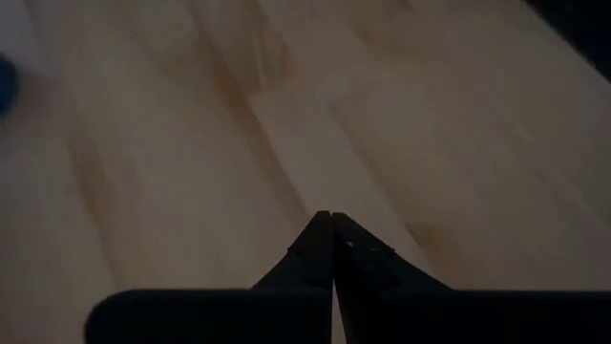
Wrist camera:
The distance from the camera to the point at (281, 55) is 229 mm.
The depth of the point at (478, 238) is 177 mm.
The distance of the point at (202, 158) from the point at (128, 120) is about 74 mm.
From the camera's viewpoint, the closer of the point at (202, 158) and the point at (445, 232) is the point at (445, 232).
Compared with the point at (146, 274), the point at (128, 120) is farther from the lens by 33 mm.
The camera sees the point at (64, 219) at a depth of 226 mm.
